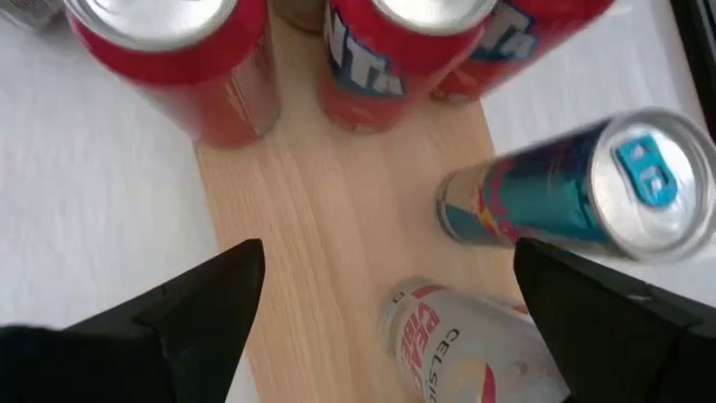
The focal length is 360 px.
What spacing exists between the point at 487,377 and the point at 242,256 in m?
0.093

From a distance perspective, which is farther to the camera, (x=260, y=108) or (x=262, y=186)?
(x=262, y=186)

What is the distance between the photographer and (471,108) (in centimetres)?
25.2

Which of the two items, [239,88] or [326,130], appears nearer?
[239,88]

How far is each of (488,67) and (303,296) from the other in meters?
0.169

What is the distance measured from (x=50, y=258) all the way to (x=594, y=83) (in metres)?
0.457

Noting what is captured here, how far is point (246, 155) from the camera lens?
0.227 metres

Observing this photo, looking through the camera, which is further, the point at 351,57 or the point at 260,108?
the point at 260,108

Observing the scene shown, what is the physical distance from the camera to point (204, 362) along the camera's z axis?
0.234 ft

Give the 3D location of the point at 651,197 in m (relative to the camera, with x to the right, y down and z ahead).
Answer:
(0.099, -0.002, 0.119)

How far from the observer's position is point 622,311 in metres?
0.072

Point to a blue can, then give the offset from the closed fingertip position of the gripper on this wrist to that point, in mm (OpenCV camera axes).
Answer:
(582, 196), offset (66, -21, 12)

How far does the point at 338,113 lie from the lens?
0.699 ft

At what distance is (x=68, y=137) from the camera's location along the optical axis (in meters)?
0.253

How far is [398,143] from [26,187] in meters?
0.257

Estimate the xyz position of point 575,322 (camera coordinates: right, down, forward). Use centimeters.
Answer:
(5.2, 2.8, 8.5)

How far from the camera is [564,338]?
8.8 cm

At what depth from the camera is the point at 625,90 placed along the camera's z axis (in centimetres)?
33.0
